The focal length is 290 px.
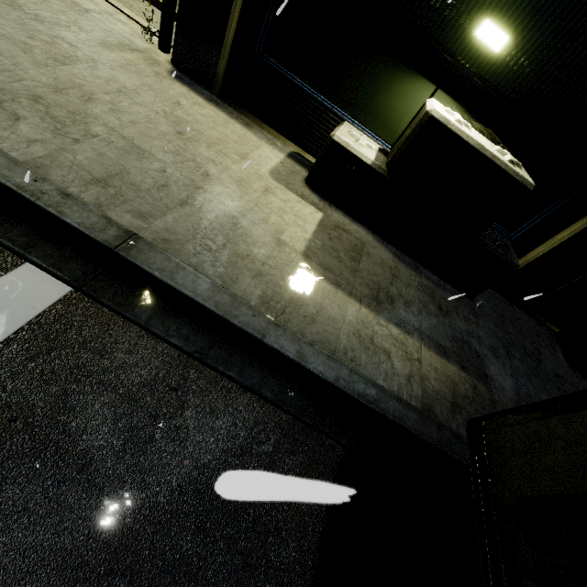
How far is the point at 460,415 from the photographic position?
3.73 meters

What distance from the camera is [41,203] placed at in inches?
109

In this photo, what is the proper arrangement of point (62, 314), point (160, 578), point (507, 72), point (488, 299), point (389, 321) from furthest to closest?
point (488, 299) → point (507, 72) → point (389, 321) → point (62, 314) → point (160, 578)

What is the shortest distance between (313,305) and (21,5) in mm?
6383

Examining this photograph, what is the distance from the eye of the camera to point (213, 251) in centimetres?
341

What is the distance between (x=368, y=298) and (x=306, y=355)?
1.56 m

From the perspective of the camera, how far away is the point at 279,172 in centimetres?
514

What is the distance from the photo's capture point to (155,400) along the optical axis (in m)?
2.52

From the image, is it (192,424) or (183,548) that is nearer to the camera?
(183,548)

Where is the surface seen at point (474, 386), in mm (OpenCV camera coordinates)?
(2587, 1329, 4191)

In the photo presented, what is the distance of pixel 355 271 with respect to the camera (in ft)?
14.7

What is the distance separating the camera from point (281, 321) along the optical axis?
10.8 feet

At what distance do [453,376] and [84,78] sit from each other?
6.70 meters

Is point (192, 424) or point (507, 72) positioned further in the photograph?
point (507, 72)

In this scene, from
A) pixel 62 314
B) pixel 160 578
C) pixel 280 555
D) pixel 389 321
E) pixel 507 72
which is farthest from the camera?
pixel 507 72

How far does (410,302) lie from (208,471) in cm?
368

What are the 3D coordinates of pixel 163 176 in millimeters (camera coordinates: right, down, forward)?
(-1661, -1496, 3756)

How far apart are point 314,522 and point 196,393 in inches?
59.6

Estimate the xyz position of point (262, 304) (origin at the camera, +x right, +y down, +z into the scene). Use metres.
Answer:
(-0.34, 0.13, 3.29)

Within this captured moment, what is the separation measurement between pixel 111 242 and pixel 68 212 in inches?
19.5

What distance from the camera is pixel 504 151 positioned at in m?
4.46

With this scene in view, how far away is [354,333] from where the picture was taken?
370 centimetres

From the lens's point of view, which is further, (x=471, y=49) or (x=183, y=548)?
(x=471, y=49)
